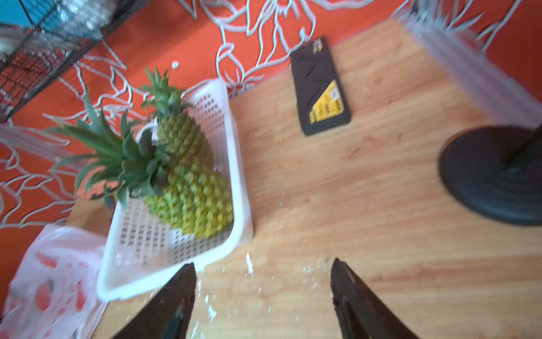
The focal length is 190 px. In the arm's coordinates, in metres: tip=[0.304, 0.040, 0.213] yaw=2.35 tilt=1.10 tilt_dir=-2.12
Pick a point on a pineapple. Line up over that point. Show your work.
Pineapple: pixel (181, 134)
Spot straight below the gripper: (332, 290)
Offset right in the image ≈ -0.226 m
Offset up in the image ≈ 0.242 m
Image right, in the arm's axes = (cos(yaw), sin(yaw)) = (cos(2.35), sin(2.35)) = (-0.703, 0.711)
Image up, in the arm's axes = (-sin(yaw), cos(yaw)) = (-0.711, -0.703)
Move = offset right * image right + offset up * image up = -0.226 * (-0.703, 0.711) + 0.242 * (-0.711, -0.703) = (-0.013, -0.331) m
Target = tip + move = (0.304, 0.040) + (-0.013, -0.331) = (0.291, -0.291) m
Distance to move = sqrt((-0.013)^2 + (-0.331)^2) = 0.331 m
Lined up before moving (within 0.02 m)? 0.331 >= 0.02, so no
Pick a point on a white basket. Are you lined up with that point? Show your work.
White basket: pixel (147, 251)
Spot straight below the gripper: (332, 290)
Offset right in the image ≈ -0.323 m
Offset up in the image ≈ 0.059 m
Image right, in the arm's axes = (cos(yaw), sin(yaw)) = (cos(2.35), sin(2.35)) = (-0.703, 0.711)
Image up, in the arm's axes = (-sin(yaw), cos(yaw)) = (-0.711, -0.703)
Move = offset right * image right + offset up * image up = -0.323 * (-0.703, 0.711) + 0.059 * (-0.711, -0.703) = (0.185, -0.271) m
Target = tip + move = (0.304, 0.040) + (0.185, -0.271) = (0.489, -0.231) m
Distance to move = sqrt(0.185^2 + (-0.271)^2) = 0.328 m
Lined up (within 0.02 m)? 0.328 >= 0.02, so no
